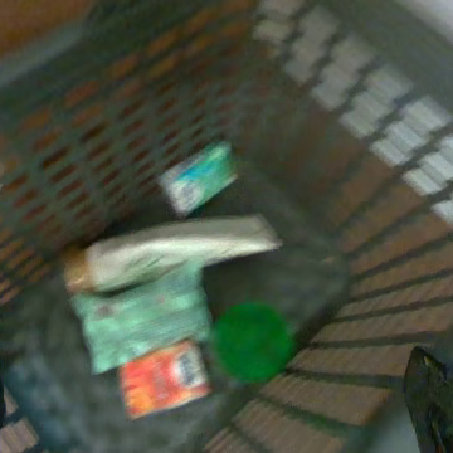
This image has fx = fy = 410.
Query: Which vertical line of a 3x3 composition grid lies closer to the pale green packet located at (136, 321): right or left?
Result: left
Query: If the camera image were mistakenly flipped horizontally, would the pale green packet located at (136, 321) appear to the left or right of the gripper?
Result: right
